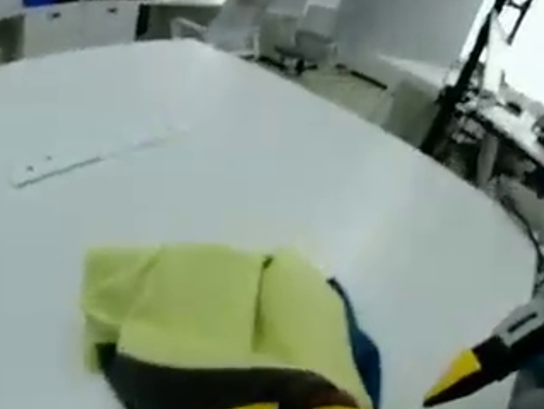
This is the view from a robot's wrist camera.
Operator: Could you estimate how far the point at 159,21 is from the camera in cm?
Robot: 313.4 centimeters
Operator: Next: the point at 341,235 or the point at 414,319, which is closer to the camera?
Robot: the point at 414,319
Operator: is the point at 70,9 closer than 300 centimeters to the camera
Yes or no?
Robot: yes
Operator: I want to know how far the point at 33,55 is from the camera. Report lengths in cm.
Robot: 172.6 centimeters
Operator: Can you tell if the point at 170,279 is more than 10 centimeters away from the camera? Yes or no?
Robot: yes
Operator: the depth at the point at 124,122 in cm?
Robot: 55.3 centimeters
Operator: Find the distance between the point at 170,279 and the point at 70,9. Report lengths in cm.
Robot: 229.8 centimeters
